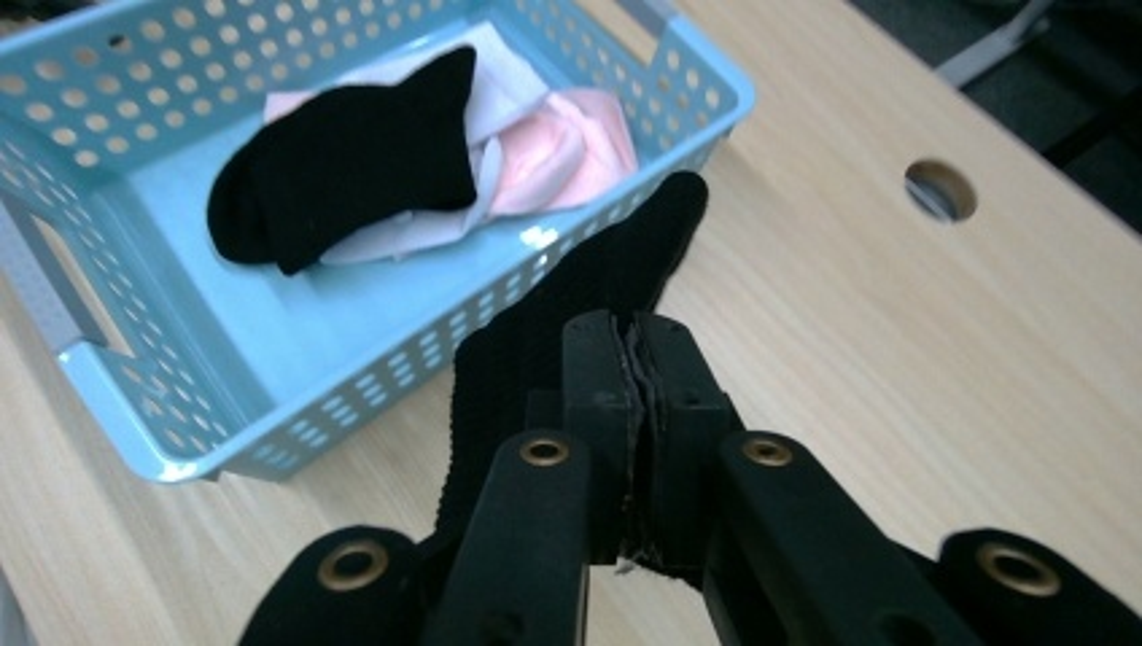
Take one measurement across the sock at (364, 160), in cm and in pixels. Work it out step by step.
Real span: about 13.7 cm
Opposite edges: (208, 221), (462, 123)
Apparent span = sqrt((462 - 208)^2 + (221 - 123)^2) = 272 px
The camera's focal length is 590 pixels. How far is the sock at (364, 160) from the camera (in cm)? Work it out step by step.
Depth = focal length * real span / apparent span = 590 * 13.7 / 272 = 29.7 cm
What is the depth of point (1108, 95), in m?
1.32
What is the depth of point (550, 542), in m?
0.06
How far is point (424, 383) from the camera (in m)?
0.28
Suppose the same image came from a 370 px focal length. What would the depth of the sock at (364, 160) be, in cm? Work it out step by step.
Depth = focal length * real span / apparent span = 370 * 13.7 / 272 = 18.6 cm
